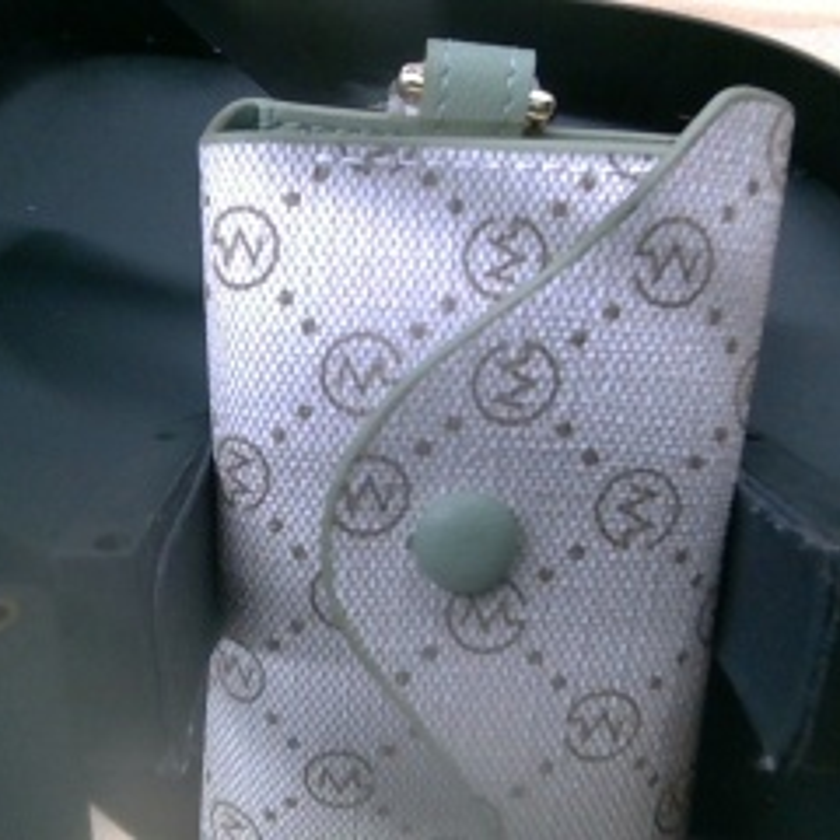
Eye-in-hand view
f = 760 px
How much is the width of the small green snap button at [467, 537]? Answer: I'd put it at 0.011 m.
